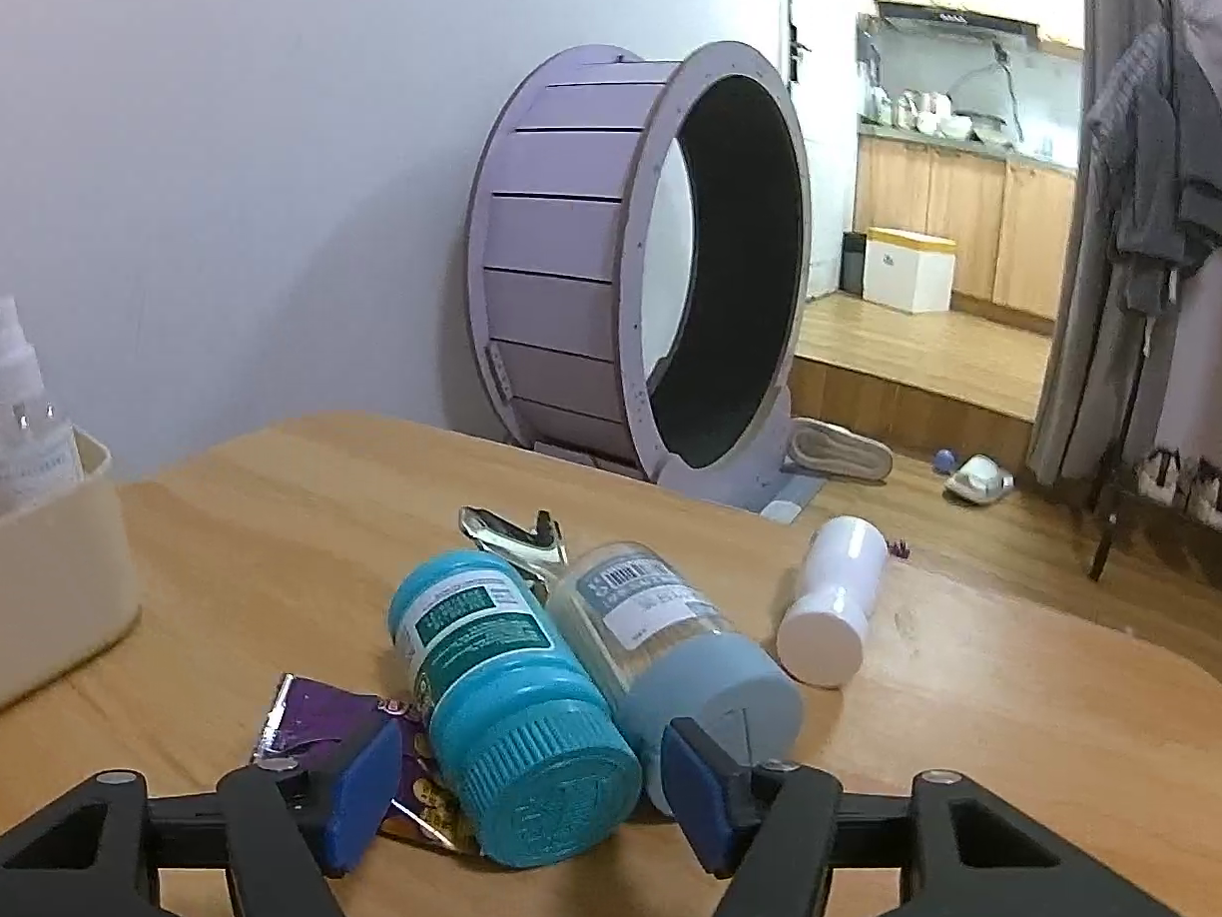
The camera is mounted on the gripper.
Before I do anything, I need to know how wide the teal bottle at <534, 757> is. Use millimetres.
About 43 millimetres.

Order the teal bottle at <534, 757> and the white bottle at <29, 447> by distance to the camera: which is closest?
The teal bottle.

